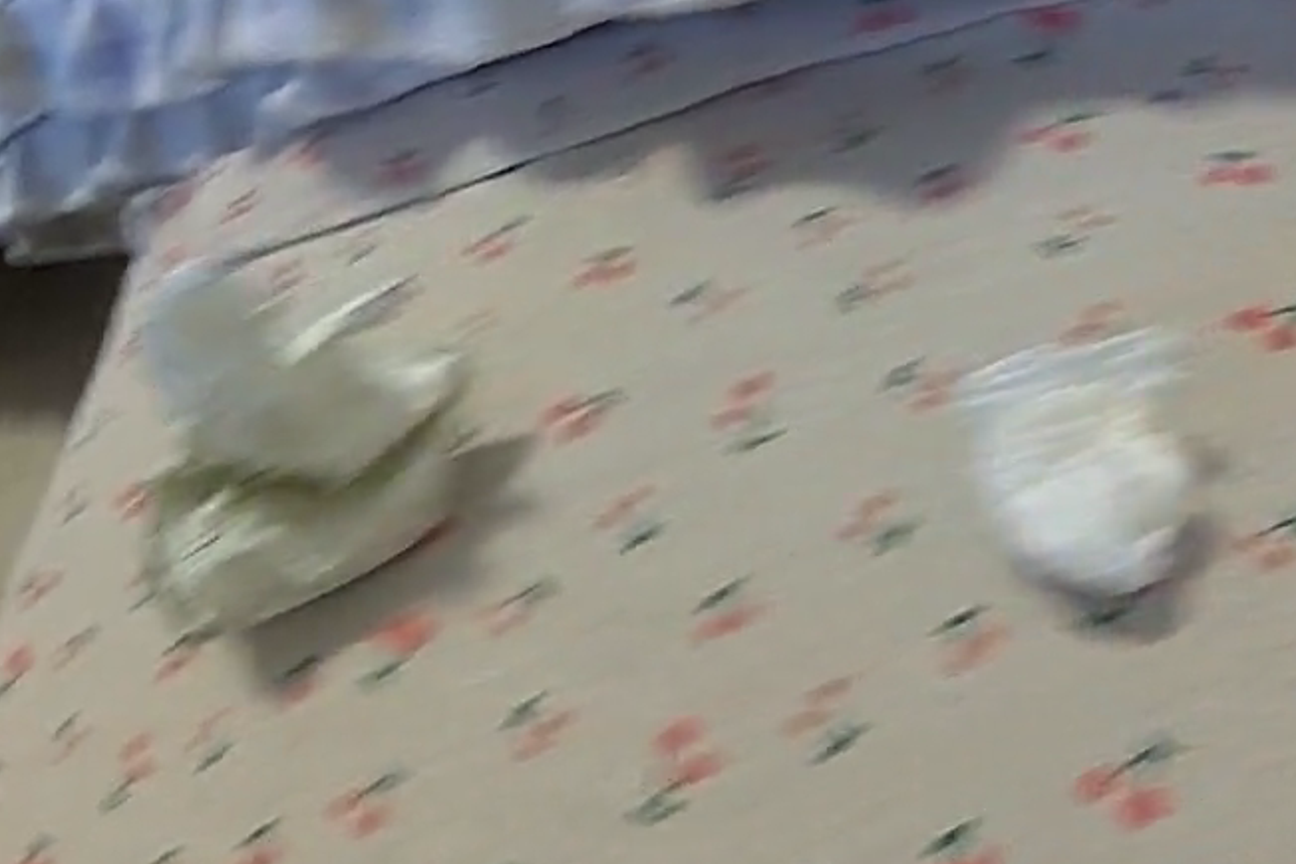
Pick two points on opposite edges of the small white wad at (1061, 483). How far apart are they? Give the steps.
True span ≈ 3.8 cm
Endpoints: (978, 498), (1193, 460)
Span in pixels = √((1193 - 978)² + (498 - 460)²) = 218 px
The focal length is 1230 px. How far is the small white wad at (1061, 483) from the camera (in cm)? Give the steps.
Depth = focal length × true span / span in pixels = 1230 × 3.8 / 218 = 21.4 cm
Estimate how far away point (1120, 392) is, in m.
0.206
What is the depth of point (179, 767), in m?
0.264
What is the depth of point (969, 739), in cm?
20.7
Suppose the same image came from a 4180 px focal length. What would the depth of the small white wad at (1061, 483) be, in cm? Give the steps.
Depth = focal length × true span / span in pixels = 4180 × 3.8 / 218 = 72.9 cm
